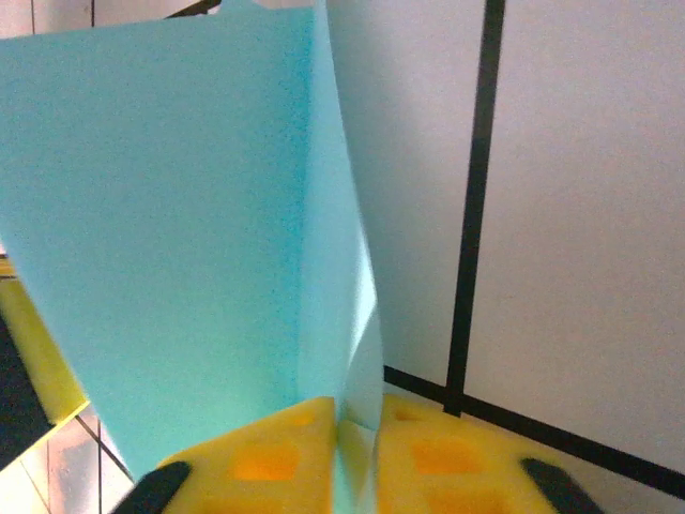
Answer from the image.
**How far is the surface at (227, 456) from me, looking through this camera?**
68 millimeters

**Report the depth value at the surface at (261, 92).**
101 millimeters

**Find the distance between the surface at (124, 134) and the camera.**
95 millimeters

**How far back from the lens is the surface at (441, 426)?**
73 millimeters

